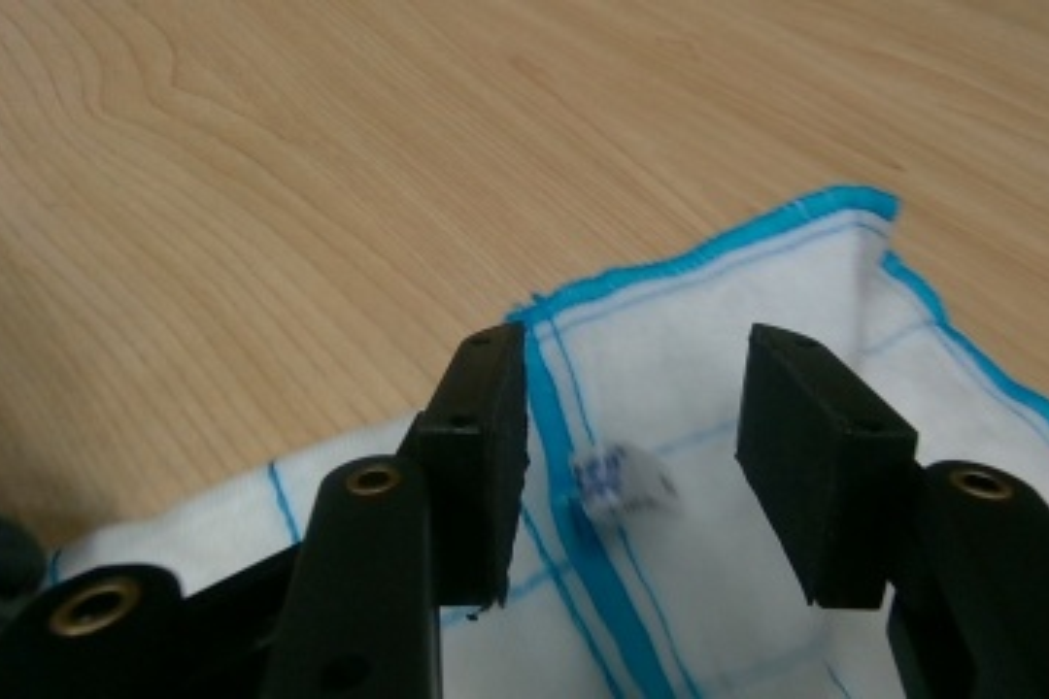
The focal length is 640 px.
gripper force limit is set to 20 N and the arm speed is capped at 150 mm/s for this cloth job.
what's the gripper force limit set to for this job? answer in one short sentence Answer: the gripper force limit is set to 20 N.
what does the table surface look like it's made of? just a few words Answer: light wood or wood laminate
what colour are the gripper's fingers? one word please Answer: black
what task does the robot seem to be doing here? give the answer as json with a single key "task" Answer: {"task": "picking up or folding a cloth"}
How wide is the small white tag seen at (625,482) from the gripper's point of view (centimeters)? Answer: 2.2 cm.
